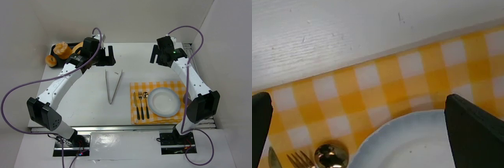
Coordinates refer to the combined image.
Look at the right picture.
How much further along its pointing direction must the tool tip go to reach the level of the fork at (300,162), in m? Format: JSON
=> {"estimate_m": 0.06}
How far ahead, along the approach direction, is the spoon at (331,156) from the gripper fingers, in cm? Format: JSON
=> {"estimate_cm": 6}
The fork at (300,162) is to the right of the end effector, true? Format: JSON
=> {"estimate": false}
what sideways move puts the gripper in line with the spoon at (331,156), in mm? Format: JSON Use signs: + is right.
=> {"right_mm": -39}
